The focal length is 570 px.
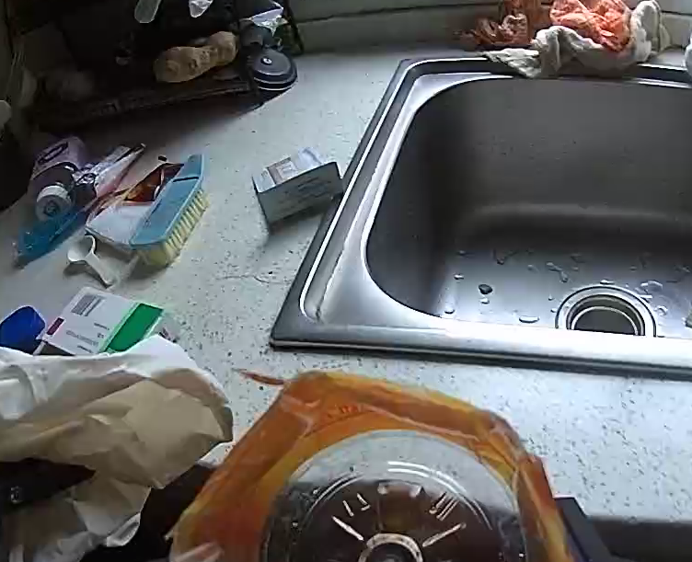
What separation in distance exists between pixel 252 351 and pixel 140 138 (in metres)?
0.421

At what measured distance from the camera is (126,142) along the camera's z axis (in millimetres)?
660

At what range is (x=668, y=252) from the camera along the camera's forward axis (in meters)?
0.575

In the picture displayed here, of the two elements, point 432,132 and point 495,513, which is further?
point 432,132

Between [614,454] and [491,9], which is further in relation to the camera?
[491,9]

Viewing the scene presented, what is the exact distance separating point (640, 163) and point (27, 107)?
0.806 meters

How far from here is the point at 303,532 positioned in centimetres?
8.4

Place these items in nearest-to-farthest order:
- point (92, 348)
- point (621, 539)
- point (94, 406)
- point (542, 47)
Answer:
point (94, 406)
point (621, 539)
point (92, 348)
point (542, 47)

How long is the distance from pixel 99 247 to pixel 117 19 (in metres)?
0.400

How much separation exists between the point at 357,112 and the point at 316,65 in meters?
0.161

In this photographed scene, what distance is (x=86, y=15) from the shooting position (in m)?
0.699

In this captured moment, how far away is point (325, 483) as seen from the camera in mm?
88

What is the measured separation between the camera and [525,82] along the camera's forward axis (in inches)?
21.60

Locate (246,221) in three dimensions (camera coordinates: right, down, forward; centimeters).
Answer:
(-8.2, -5.0, 46.0)

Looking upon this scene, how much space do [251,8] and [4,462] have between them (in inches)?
24.86

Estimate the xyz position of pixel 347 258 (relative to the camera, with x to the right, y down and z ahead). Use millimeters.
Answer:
(1, -16, 399)

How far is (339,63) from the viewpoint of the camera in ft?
2.138

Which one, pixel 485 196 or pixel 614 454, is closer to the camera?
pixel 614 454

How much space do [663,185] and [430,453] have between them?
1.992 feet

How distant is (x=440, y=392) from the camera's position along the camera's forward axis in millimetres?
296

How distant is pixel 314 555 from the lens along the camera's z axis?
0.082 metres

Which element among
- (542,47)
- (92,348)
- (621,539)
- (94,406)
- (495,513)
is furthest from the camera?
(542,47)

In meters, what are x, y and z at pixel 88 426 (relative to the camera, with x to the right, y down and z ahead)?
(-0.069, 0.036, 0.136)
